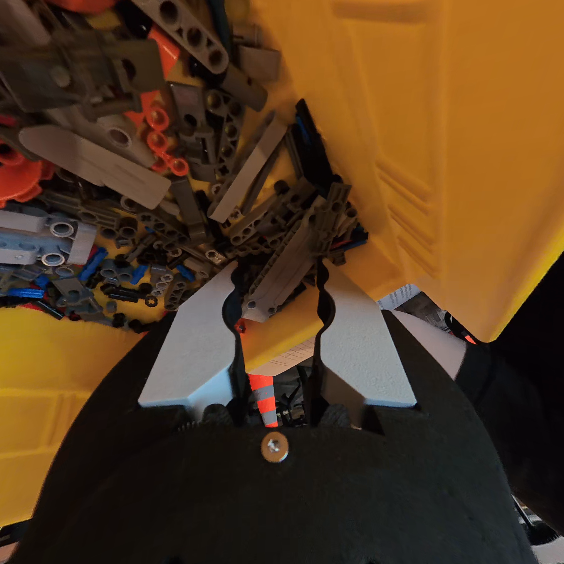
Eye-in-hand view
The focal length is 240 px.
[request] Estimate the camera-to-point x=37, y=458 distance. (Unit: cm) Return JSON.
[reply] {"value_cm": 11.4}
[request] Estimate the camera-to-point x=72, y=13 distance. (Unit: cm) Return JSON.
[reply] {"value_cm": 6.3}
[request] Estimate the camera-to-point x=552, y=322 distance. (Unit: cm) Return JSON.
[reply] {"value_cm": 23.6}
